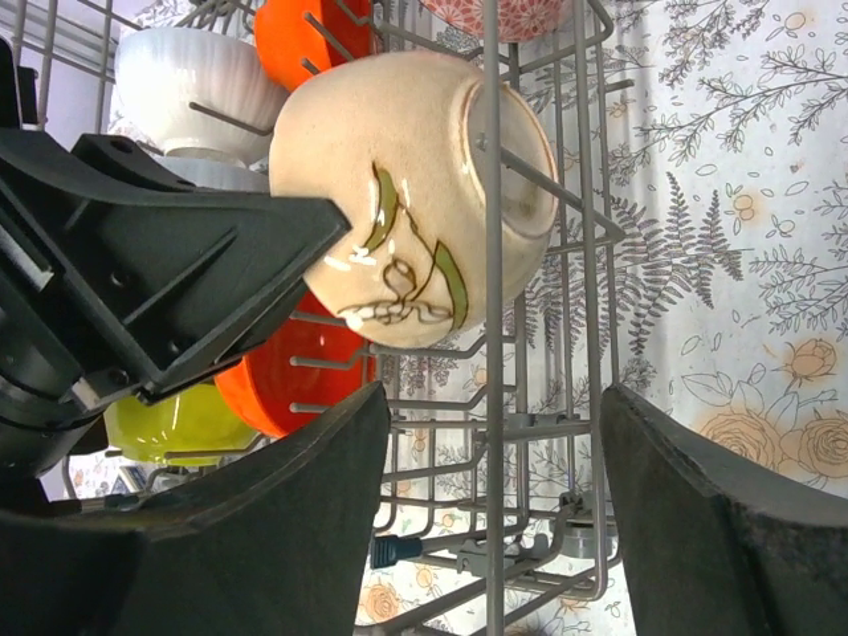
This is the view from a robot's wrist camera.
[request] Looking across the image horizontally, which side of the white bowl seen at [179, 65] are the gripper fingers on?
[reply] right
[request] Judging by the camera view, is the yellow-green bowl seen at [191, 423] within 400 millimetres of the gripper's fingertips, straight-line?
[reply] Yes.
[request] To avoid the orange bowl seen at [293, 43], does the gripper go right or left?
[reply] right
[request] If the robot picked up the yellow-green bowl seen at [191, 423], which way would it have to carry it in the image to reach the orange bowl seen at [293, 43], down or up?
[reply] up
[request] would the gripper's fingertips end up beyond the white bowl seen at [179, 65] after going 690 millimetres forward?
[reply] Yes.
